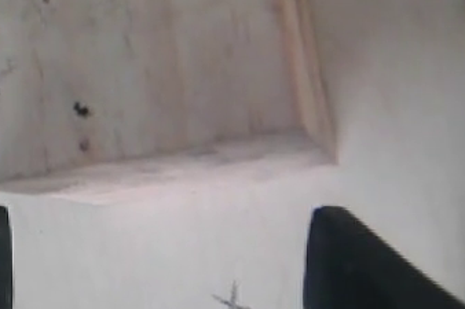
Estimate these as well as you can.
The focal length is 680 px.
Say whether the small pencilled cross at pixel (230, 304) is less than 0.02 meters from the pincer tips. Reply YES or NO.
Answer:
NO
